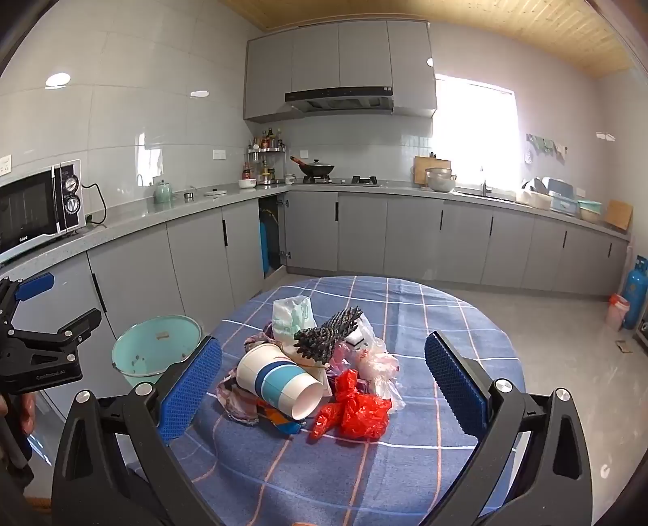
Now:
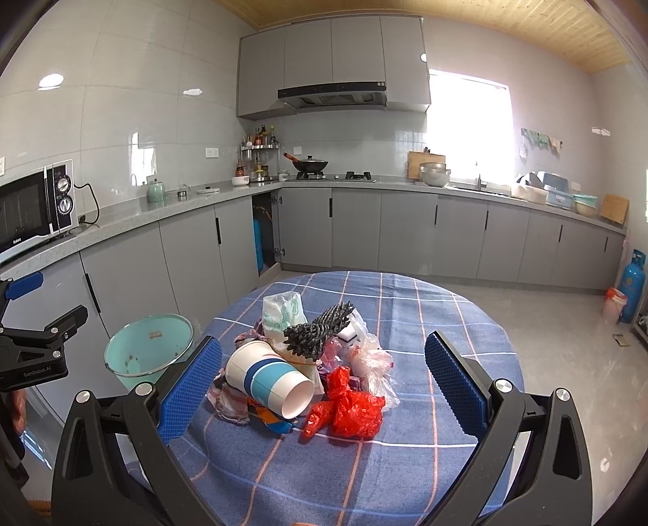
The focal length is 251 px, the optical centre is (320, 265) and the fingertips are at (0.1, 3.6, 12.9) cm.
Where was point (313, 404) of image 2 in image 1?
[322, 406]
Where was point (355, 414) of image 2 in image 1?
[363, 416]
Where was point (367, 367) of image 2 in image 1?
[374, 371]
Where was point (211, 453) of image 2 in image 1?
[220, 453]
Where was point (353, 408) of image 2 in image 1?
[360, 410]
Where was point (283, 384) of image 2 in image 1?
[293, 386]
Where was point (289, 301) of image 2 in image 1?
[299, 305]
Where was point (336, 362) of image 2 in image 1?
[343, 365]
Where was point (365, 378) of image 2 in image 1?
[371, 381]
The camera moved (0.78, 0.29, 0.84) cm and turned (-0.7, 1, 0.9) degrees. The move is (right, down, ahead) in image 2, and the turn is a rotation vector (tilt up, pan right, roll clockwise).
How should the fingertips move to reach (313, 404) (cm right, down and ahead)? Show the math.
In image 1: (322, 406)
Lens distortion: too large to triangulate
Estimated depth ≈ 26.1 cm
Right of the camera ≈ -0.8 cm
Down from the camera ≈ 16.3 cm
From the fingertips = (right, down, depth) - fingertips = (-0.8, 16.3, 26.1) - (0.1, 3.6, 12.9) = (-0.9, 12.7, 13.2) cm
If I closed now, would that point be between the fingertips? no
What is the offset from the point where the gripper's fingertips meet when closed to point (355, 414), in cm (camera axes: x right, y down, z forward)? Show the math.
In image 1: (363, 416)
Lens distortion: too large to triangulate
Estimated depth ≈ 23.0 cm
Right of the camera ≈ 3.7 cm
Down from the camera ≈ 15.8 cm
From the fingertips = (right, down, depth) - fingertips = (3.7, 15.8, 23.0) - (0.1, 3.6, 12.9) = (3.6, 12.2, 10.1) cm
If I closed now, would that point be between the fingertips? no
